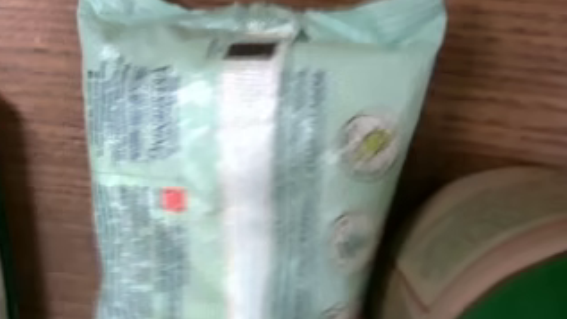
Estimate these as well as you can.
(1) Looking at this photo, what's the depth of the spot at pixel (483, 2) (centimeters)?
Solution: 14.1 cm
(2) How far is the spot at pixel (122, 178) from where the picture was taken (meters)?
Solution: 0.127 m
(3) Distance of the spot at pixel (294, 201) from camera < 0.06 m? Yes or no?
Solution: no
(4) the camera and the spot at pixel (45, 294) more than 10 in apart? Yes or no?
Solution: no
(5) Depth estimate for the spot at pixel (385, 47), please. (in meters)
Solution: 0.120 m
